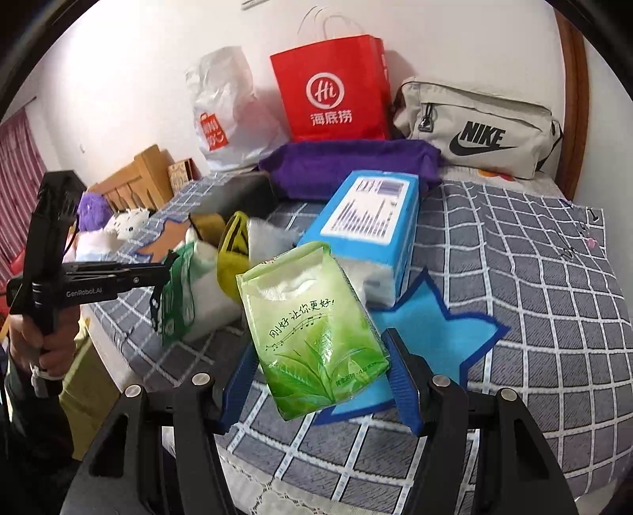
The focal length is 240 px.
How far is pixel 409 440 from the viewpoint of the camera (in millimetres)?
128

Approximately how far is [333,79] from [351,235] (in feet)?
1.322

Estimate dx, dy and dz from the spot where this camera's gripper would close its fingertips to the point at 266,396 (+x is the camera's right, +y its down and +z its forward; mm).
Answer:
(-46, 67, 48)

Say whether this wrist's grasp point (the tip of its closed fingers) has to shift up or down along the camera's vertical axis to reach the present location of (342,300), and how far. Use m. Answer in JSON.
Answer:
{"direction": "up", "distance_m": 0.024}

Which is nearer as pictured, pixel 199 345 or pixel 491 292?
pixel 491 292

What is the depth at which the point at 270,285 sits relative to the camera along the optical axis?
0.109 m

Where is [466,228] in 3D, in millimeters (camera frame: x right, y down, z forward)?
(177, -50, 257)

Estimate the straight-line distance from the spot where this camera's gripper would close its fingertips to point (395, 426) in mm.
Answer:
88

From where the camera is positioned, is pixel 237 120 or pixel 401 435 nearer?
pixel 401 435

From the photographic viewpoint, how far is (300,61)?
0.377 meters

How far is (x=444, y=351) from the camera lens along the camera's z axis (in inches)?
6.60

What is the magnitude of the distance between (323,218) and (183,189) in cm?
51.9

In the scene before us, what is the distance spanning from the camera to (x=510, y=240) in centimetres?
23.5

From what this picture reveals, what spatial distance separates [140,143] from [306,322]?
52.81 inches

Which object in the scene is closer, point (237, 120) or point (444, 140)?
point (444, 140)

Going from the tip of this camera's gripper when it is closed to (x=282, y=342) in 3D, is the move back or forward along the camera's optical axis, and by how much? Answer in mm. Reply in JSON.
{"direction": "back", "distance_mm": 34}

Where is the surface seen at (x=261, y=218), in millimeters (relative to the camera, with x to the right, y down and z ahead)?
(-91, -77, 359)

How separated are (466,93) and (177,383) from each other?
2.052 ft

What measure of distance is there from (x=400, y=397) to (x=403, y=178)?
25.1cm

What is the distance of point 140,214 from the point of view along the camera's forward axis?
1.067m

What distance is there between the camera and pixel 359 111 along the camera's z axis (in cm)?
42.6

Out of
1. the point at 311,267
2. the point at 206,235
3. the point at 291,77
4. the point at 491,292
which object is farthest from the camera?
the point at 291,77

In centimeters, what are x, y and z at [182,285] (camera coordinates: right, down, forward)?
(-14.2, 1.6, 22.1)

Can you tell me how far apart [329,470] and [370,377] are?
0.098 m

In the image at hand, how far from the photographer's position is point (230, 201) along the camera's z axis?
0.303 metres

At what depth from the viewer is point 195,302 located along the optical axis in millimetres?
215

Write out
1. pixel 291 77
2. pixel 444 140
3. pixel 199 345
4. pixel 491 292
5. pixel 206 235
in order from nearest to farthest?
pixel 491 292
pixel 199 345
pixel 206 235
pixel 444 140
pixel 291 77
